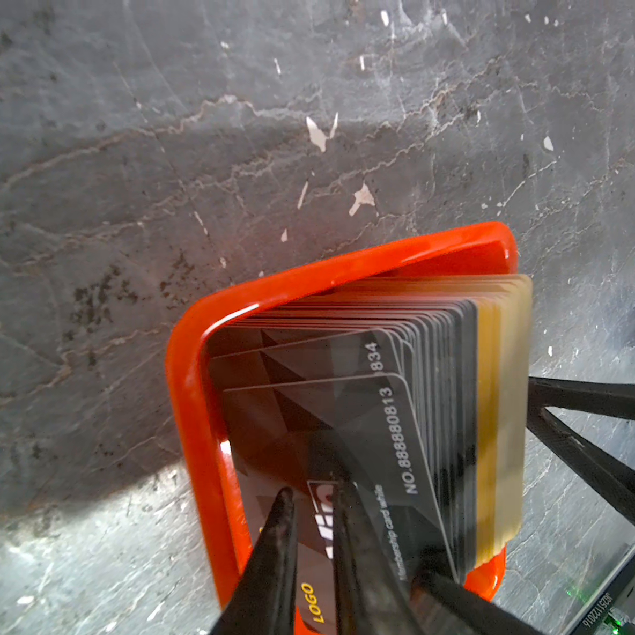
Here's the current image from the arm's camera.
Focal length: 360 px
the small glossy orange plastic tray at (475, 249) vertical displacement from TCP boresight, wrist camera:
up by 2.2 inches
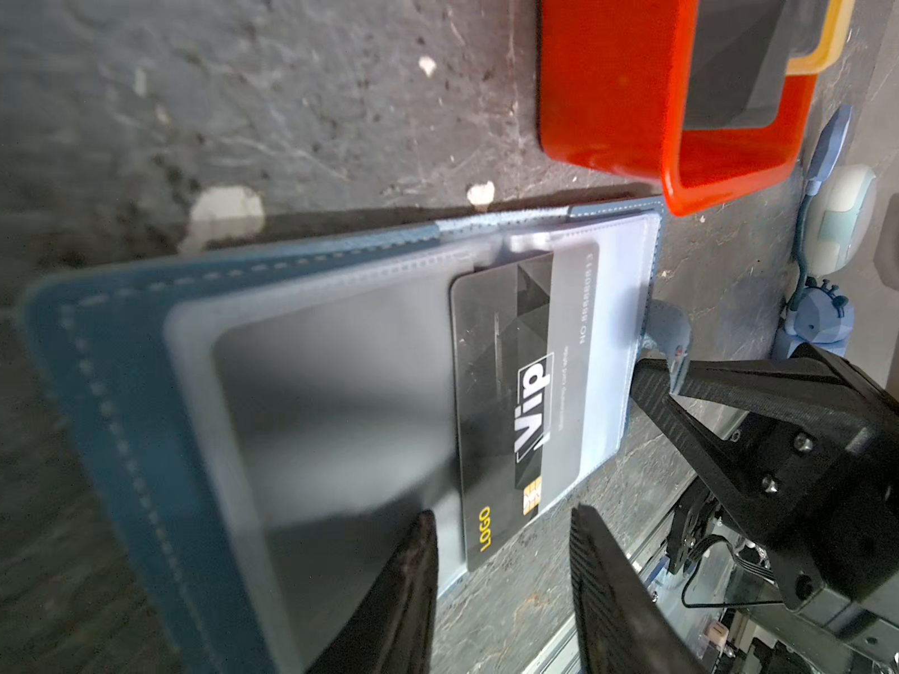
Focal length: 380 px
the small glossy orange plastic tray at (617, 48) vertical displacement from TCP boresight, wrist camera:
up by 3.9 inches
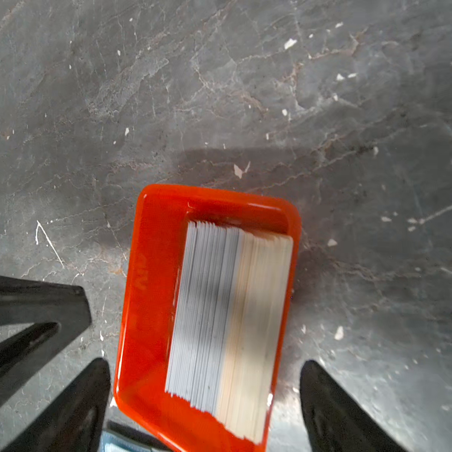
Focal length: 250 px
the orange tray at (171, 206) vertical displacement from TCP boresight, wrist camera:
up by 1.0 inches
